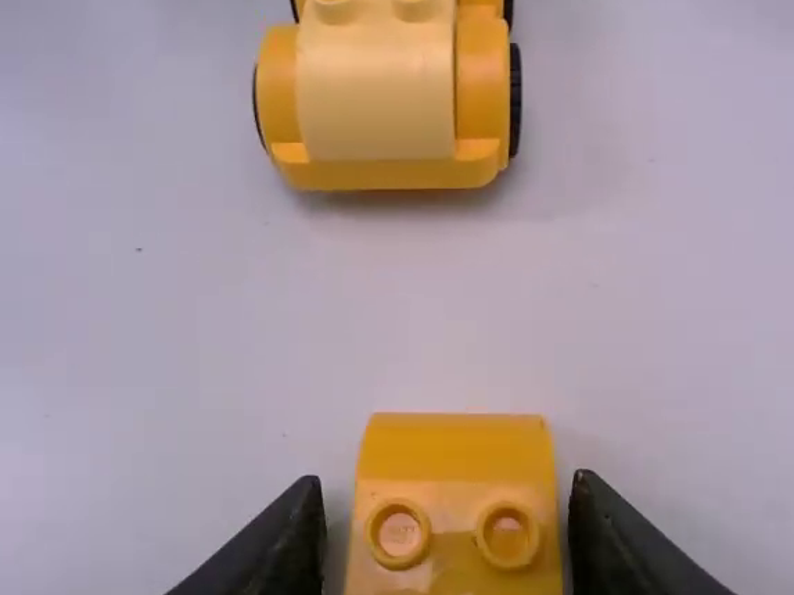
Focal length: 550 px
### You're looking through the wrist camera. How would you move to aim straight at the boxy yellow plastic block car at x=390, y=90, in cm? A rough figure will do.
1 cm to the left, 6 cm up

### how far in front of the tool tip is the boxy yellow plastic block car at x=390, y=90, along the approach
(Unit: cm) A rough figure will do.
~5 cm

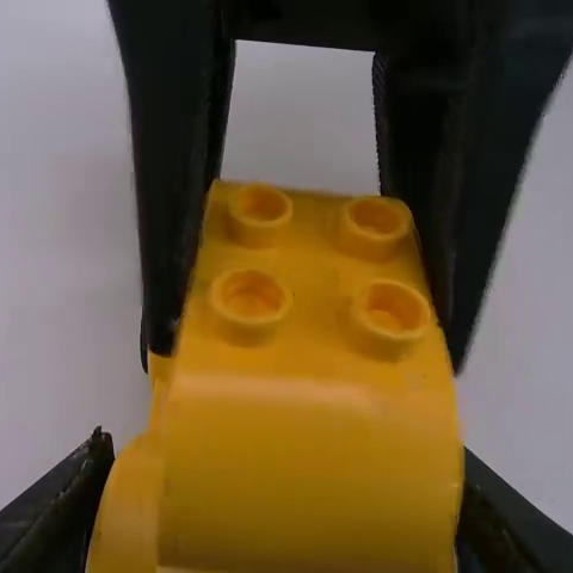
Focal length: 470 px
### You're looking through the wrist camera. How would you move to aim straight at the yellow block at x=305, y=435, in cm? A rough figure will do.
1 cm to the right, 3 cm up

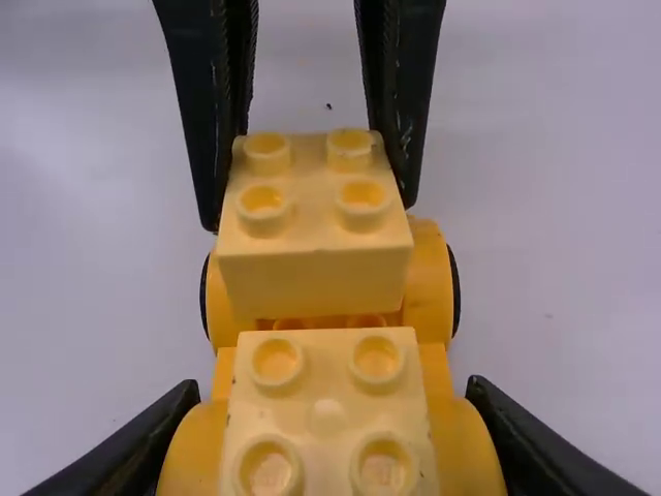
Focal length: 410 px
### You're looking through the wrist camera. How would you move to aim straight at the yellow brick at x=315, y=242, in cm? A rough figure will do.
0 cm to the left, 4 cm up

